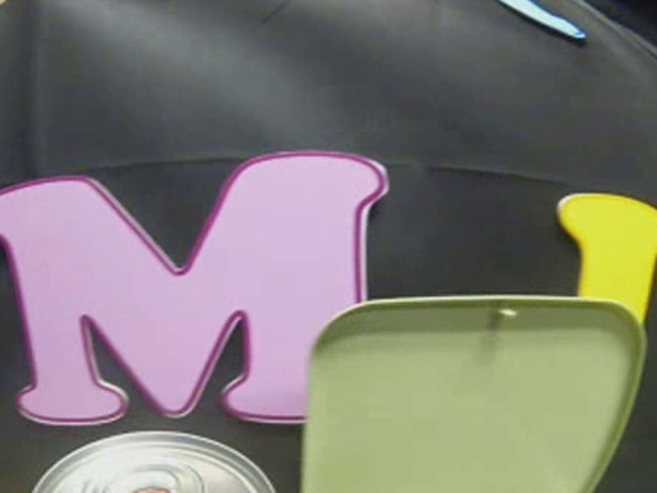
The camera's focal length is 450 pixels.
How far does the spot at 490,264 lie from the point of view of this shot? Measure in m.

That's 0.407 m.

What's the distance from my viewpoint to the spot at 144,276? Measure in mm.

Roughly 342 mm from the viewpoint.

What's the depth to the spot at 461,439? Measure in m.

The camera is 0.230 m from the spot at 461,439.

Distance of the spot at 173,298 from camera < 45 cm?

Yes

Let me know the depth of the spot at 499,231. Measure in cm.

Roughly 40.5 cm from the viewpoint.

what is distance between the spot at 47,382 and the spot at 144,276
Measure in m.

0.154 m

